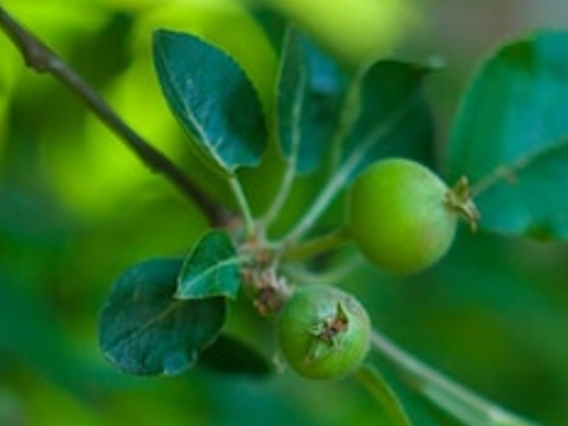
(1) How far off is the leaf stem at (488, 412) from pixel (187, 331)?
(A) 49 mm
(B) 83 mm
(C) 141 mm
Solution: (B) 83 mm
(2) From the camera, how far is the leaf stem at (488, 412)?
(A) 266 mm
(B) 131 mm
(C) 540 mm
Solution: (C) 540 mm
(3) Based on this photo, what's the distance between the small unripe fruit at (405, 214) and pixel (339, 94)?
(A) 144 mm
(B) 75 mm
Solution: (B) 75 mm
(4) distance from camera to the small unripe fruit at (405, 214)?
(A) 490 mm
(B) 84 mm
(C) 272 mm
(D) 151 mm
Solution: (A) 490 mm
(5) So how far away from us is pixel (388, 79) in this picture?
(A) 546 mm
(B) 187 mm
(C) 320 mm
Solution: (A) 546 mm
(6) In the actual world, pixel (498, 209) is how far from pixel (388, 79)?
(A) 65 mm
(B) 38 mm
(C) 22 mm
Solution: (B) 38 mm
